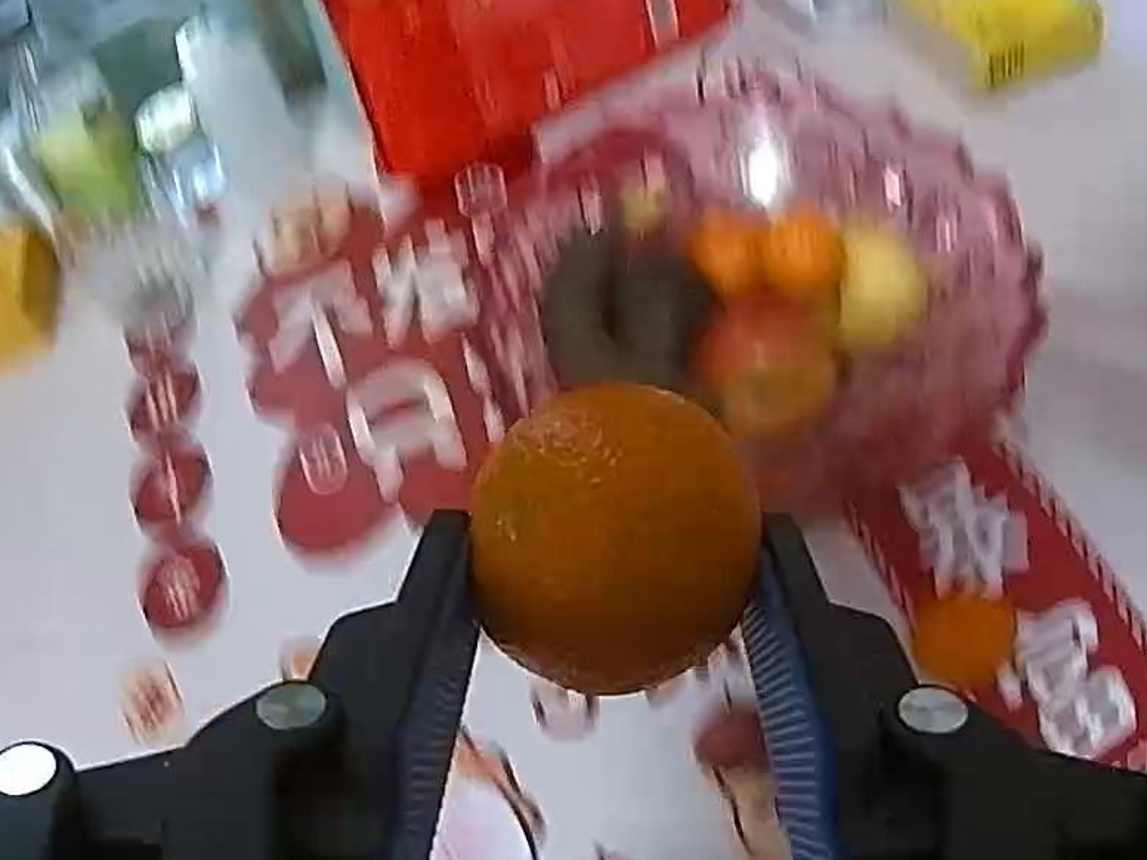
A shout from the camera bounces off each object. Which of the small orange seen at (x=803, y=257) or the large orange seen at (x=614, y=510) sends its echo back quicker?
The large orange.
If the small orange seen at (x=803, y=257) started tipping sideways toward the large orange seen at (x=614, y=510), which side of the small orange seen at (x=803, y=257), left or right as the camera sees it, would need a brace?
Left.
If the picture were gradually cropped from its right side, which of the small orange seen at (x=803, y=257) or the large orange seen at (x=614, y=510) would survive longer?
The large orange.
